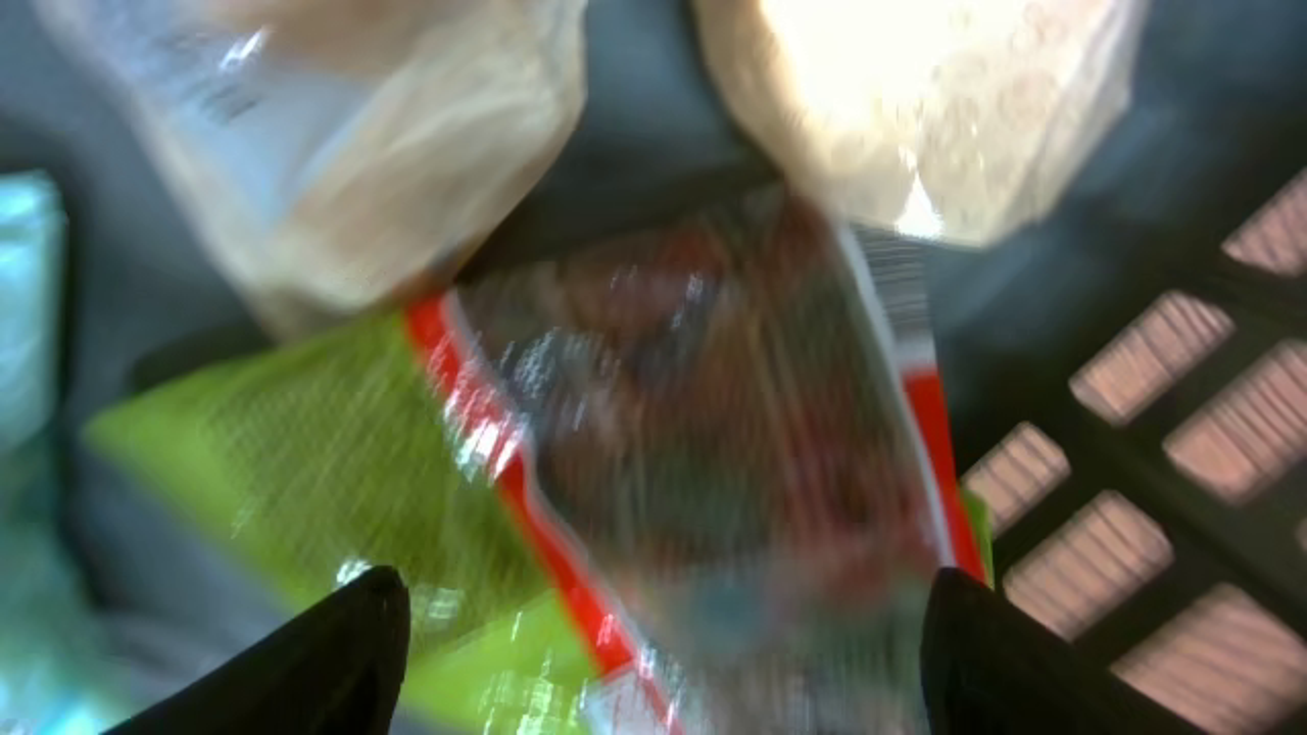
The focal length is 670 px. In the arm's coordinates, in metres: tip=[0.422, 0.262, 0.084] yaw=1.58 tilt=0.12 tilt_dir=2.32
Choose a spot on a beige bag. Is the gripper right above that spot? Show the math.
Beige bag: pixel (356, 123)
Spot straight below the gripper: (634, 481)
Error right in the image ≈ -0.047 m
Error up in the image ≈ 0.063 m
Image right, in the arm's axes = (cos(yaw), sin(yaw)) = (cos(1.58), sin(1.58)) = (-0.009, 1.000)
Image up, in the arm's axes = (-sin(yaw), cos(yaw)) = (-1.000, -0.009)
Move = error right · image right + error up · image up = -0.047 · (-0.009, 1.000) + 0.063 · (-1.000, -0.009) = (-0.063, -0.048) m
New position = tip + move = (0.422, 0.262) + (-0.063, -0.048) = (0.359, 0.214) m
Length of the move = √((-0.063)² + (-0.048)²) = 0.079 m
Lined up (within 0.02 m)? 0.079 ≥ 0.02, so no
